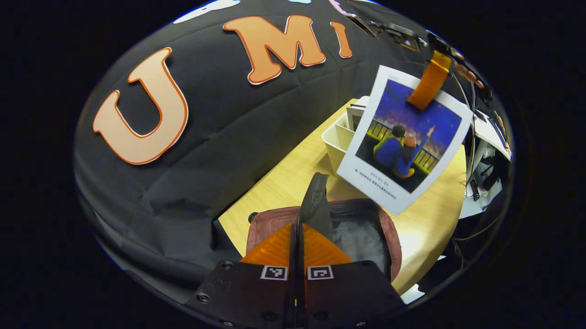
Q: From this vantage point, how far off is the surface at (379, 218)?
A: 30.0 cm, roughly.
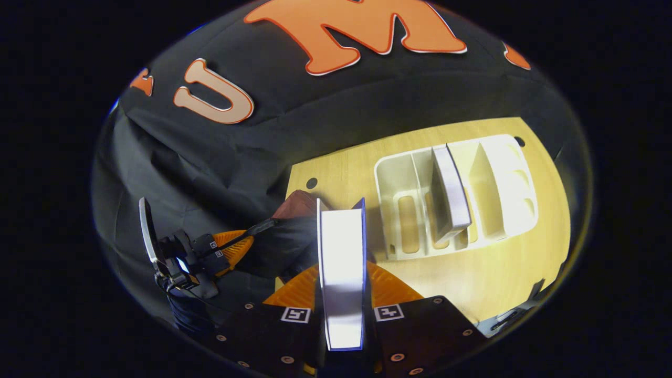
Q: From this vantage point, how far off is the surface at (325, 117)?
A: 46.1 cm, roughly.
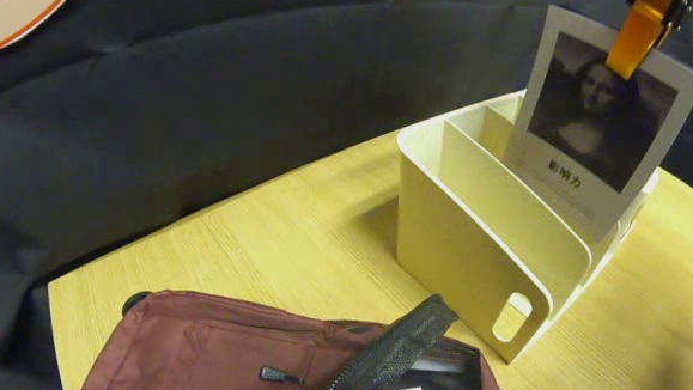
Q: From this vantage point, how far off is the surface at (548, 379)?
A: 33.5 cm, roughly.
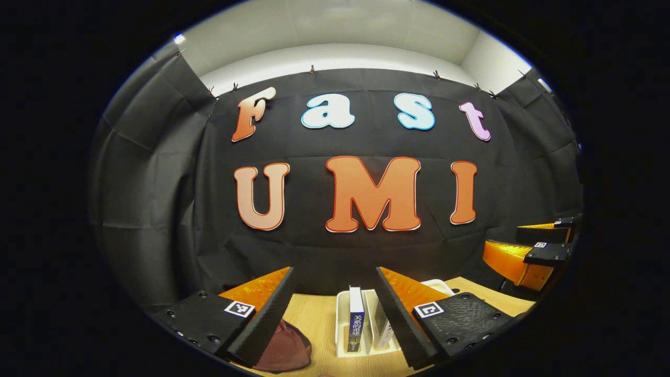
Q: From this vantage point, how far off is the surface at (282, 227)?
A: 63.8 cm, roughly.
